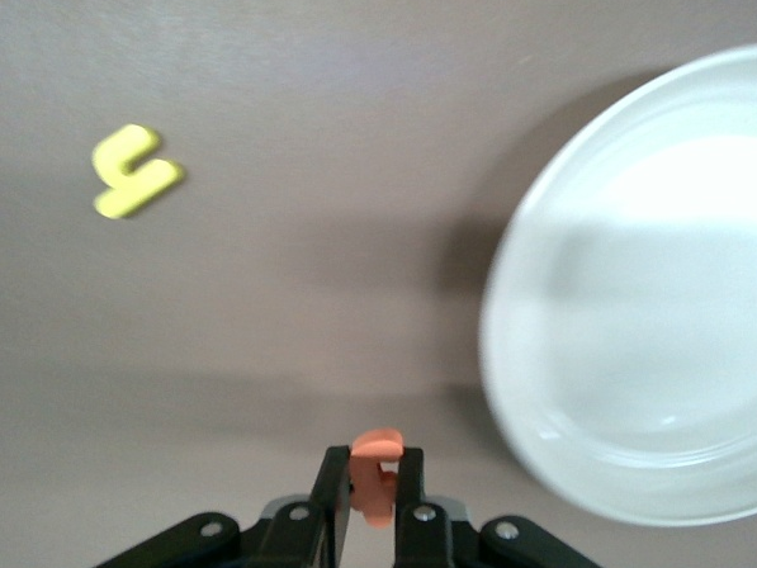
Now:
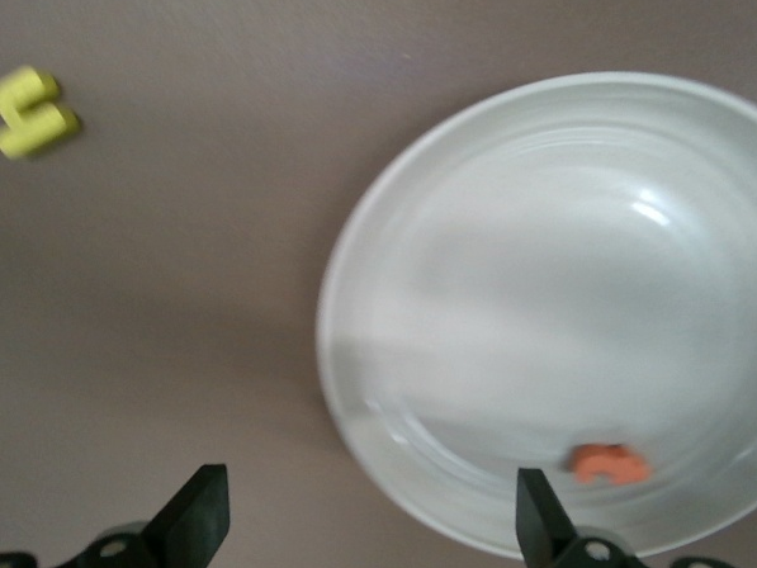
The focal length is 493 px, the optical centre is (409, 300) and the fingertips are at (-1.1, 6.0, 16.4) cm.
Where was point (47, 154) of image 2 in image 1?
[150, 208]
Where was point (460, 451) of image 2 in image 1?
[607, 437]
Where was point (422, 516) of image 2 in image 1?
[598, 507]
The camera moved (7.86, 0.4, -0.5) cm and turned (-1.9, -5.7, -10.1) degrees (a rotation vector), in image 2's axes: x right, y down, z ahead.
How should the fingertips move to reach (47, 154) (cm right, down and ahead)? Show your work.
In image 1: (150, 208)
Lens distortion: small
With the camera's turn undone = (150, 208) rotated by (1.9, 5.7, 10.1) degrees = (228, 157)
Parallax in x = 228 - 47 = 181 px
Pixels from centre = 228 - 409 = -181 px
Depth = (focal length × move right - pixels from centre × move ahead) / parallax = (493 × 7.86 - (-181) × (-0.5)) / 181 = (3874.98 - 90.5) / 181 = 3784.48 / 181 = 20.9 cm
Right of the camera ≈ -15.5 cm
Down from the camera ≈ -6.3 cm
From the fingertips = (right, down, depth) - fingertips = (-15.5, -6.3, 20.9) - (-1.1, 6.0, 16.4) = (-14.4, -12.3, 4.5) cm
Between the fingers? no
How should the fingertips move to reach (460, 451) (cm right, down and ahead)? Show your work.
In image 1: (607, 437)
Lens distortion: small
With the camera's turn undone = (607, 437) rotated by (1.9, 5.7, 10.1) degrees = (637, 463)
Parallax in x = 637 - 460 = 177 px
Pixels from centre = 637 - 409 = 228 px
Depth = (focal length × move right - pixels from centre × move ahead) / parallax = (493 × 7.86 - 228 × (-0.5)) / 177 = (3874.98 - (-114)) / 177 = 3988.98 / 177 = 22.5 cm
Right of the camera = (x - centre x) × depth / focal length = (460 - 409) × 22.5 / 493 = 2.3 cm
Down from the camera = (y - centre y) × depth / focal length = (451 - 300) × 22.5 / 493 = 6.9 cm
From the fingertips = (right, down, depth) - fingertips = (2.3, 6.9, 22.5) - (-1.1, 6.0, 16.4) = (3.4, 0.9, 6.1) cm
Between the fingers? no
